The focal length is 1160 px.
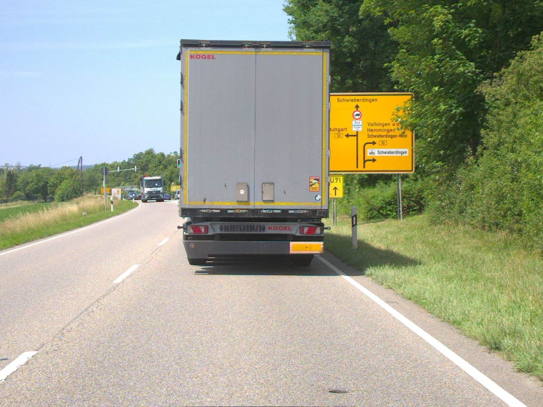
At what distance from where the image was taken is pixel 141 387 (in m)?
8.84

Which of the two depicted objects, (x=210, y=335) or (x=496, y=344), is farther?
(x=210, y=335)

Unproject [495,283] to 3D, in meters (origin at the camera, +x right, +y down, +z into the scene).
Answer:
(3.38, 1.20, 17.63)

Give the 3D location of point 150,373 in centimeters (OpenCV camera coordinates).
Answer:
(-99, 139, 954)

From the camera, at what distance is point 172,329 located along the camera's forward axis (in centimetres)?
1245

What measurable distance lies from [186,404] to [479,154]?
27.4m

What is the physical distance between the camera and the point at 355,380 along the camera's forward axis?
935 cm

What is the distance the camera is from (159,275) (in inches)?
788

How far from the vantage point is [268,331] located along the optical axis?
12.4 metres

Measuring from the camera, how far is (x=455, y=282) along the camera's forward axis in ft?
59.1

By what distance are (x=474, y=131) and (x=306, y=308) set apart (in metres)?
21.1

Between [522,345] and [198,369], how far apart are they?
3.07 meters

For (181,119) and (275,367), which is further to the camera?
(181,119)

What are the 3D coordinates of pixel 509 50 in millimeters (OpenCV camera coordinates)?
(7109, -4531, 34787)

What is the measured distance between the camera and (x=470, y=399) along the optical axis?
8.51 m

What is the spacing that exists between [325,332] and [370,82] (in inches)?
1538

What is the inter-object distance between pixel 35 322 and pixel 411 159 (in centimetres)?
3182

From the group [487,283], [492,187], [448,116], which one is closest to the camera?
[487,283]

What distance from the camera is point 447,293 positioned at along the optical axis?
1585 cm

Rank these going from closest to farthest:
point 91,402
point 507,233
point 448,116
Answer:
point 91,402 → point 507,233 → point 448,116

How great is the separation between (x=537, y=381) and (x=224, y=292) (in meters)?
7.99

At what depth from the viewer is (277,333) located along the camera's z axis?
12.2 m

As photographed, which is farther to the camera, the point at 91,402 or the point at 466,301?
the point at 466,301
